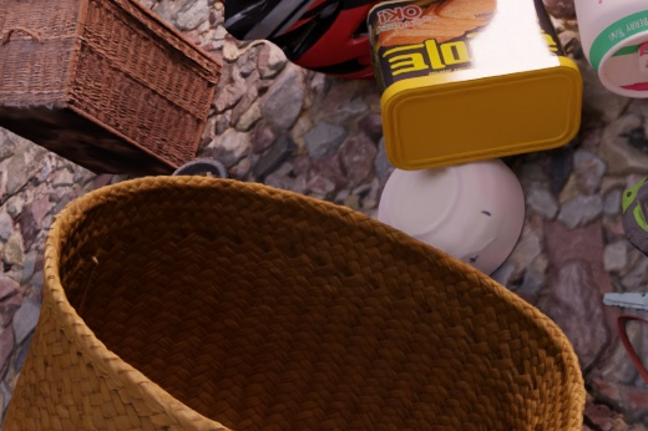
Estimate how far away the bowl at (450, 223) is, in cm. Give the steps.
Edges: (376, 215), (525, 215)
True size ≈ 10.3 cm
Apparent size = 525 - 376 = 149 px
Focal length ≈ 1140 px
Depth = focal length · true size / apparent size = 1140 · 10.3 / 149 = 78.8 cm
